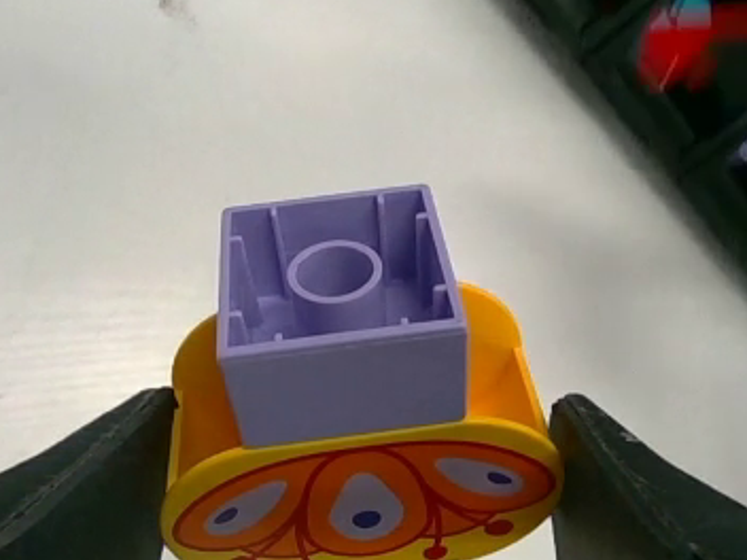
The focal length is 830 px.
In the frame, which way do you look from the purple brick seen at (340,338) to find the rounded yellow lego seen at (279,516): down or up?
down
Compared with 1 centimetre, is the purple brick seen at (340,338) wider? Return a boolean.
true
